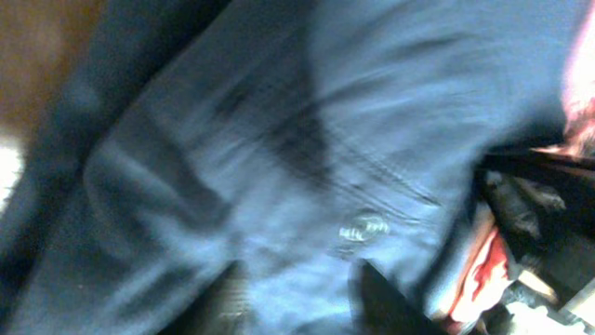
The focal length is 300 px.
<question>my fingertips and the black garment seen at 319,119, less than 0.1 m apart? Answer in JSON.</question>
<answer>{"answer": true}</answer>
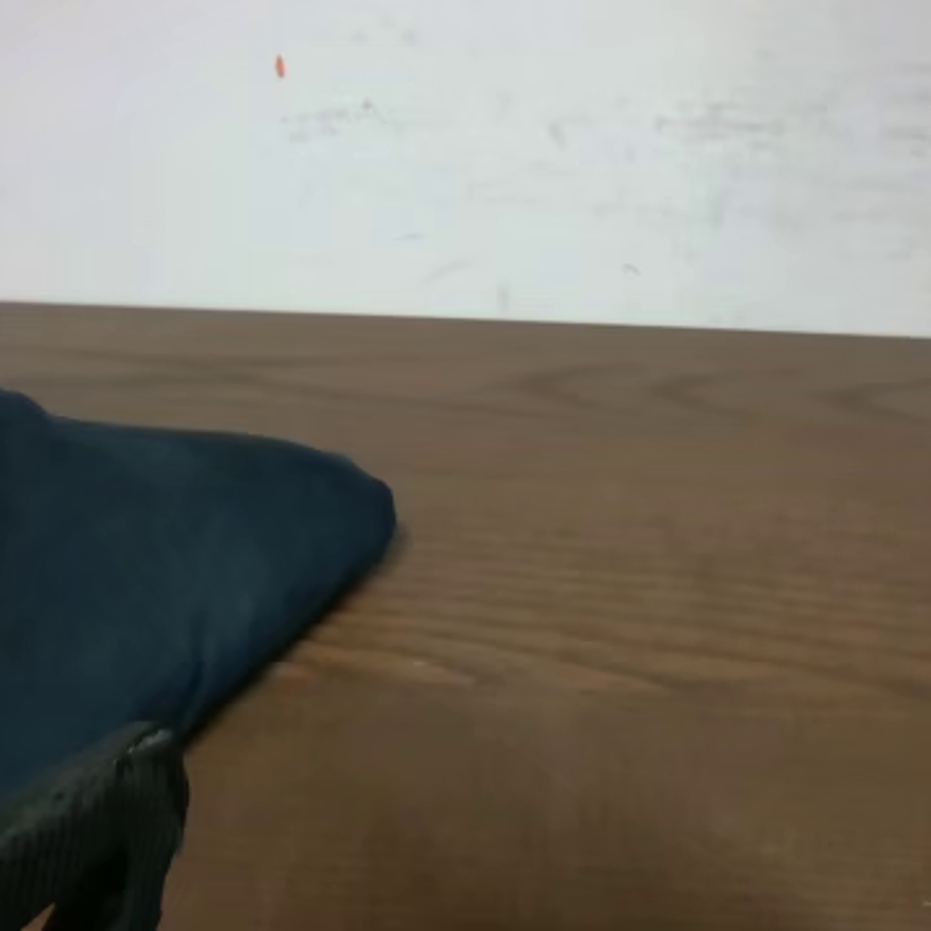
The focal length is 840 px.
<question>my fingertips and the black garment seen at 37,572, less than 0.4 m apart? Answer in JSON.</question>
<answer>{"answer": true}</answer>
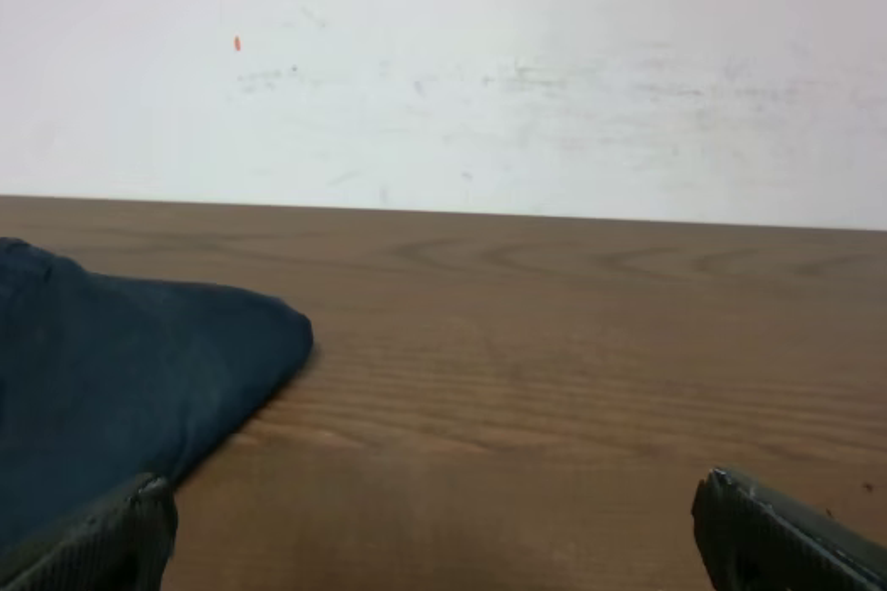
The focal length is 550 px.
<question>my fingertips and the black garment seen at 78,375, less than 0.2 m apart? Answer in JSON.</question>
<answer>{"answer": false}</answer>
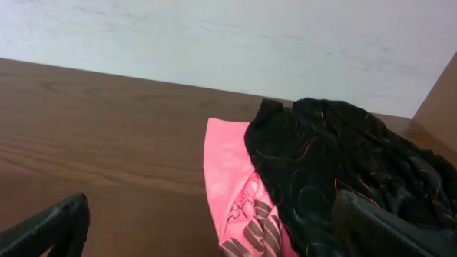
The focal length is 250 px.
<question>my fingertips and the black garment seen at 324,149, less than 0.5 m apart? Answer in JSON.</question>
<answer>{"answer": true}</answer>
